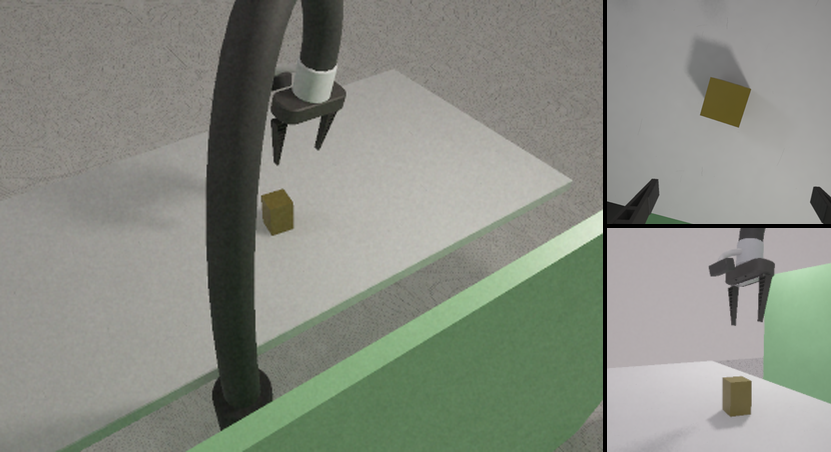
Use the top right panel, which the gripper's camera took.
### to point at the block at (725, 101) how must the gripper move in left right and up down
0.005 m left, then 0.023 m up

### I need the approach-axis distance from the fingertips to the block at (725, 101).
0.122 m

